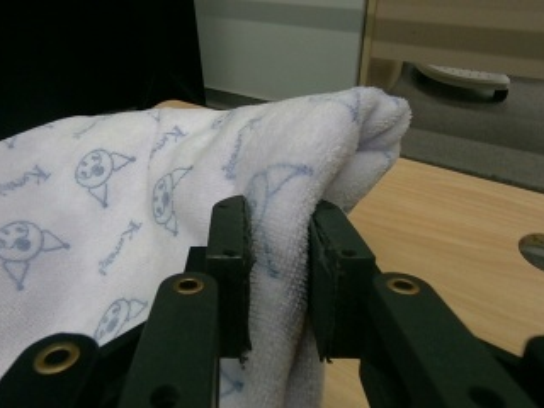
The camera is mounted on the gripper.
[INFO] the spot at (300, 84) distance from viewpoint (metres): 1.462
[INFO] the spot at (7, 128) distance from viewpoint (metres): 0.938
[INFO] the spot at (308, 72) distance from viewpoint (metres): 1.421
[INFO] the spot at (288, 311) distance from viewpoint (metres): 0.084
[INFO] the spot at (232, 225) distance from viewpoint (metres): 0.084
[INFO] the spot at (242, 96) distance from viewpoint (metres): 1.575
